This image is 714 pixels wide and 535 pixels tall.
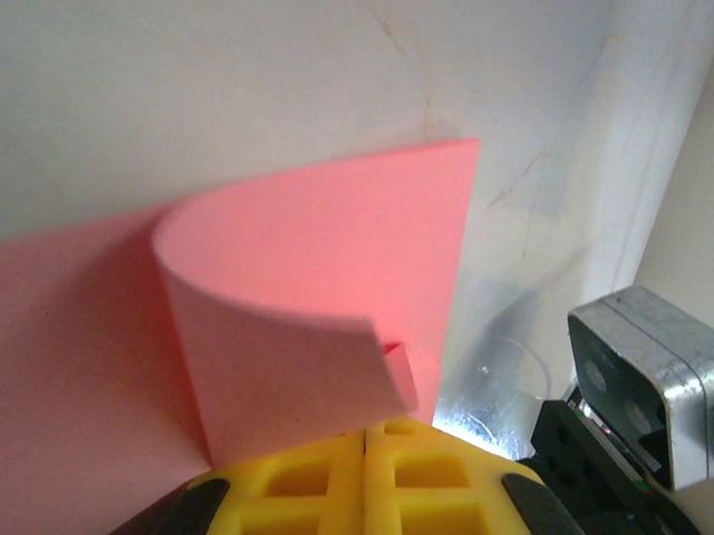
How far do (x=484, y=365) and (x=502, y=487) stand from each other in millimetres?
100

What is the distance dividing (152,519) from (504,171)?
10.6 centimetres

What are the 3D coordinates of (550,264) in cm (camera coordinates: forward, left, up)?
(18.6, -8.2, 0.1)

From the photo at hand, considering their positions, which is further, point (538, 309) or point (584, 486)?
point (538, 309)

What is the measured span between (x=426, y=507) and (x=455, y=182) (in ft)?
0.208

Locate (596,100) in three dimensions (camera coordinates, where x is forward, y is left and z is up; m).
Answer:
(0.160, -0.088, 0.061)

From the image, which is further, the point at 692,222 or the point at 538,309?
the point at 692,222

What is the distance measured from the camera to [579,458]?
15.8 cm

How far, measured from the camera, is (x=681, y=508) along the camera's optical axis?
139mm

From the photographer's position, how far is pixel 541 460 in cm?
17.8

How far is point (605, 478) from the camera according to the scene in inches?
5.71

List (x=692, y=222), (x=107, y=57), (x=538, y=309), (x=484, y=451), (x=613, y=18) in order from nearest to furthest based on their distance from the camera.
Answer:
(x=107, y=57), (x=484, y=451), (x=613, y=18), (x=538, y=309), (x=692, y=222)

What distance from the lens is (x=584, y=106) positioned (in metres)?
0.152

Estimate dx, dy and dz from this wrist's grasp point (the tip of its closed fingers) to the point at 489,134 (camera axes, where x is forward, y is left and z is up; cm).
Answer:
(0.8, -2.9, 6.6)

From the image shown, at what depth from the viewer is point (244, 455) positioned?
0.069 m

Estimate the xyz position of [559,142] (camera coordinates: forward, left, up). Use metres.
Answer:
(0.143, -0.066, 0.041)

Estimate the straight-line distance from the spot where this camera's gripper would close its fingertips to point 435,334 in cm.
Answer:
3.1

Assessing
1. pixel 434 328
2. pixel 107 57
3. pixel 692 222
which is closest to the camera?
pixel 107 57

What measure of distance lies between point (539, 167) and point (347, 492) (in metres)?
0.113

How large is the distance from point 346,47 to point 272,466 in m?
0.064

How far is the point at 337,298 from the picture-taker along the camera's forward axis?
7.7cm

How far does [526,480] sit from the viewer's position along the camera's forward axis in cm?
6.3

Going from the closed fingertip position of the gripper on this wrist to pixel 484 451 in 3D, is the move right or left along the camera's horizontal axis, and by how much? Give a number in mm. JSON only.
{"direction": "right", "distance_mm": 19}

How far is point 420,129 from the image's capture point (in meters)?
0.080

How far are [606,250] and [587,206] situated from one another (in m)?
0.102

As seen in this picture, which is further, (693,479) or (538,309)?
(538,309)

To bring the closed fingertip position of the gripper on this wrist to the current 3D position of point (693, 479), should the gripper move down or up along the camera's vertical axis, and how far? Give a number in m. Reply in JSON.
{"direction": "down", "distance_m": 0.021}
